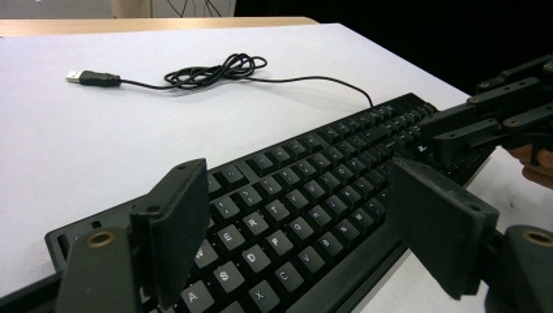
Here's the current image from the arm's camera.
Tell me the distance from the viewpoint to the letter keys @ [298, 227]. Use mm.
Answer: 185
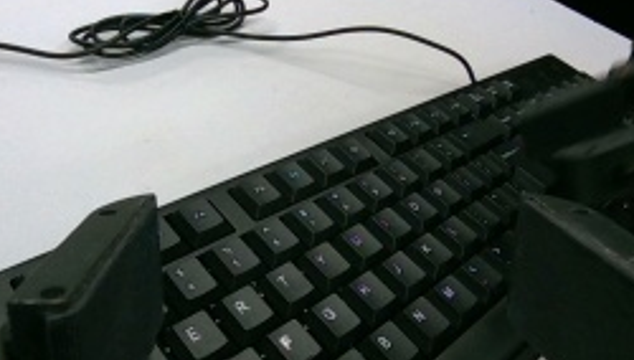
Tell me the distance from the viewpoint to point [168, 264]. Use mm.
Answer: 188
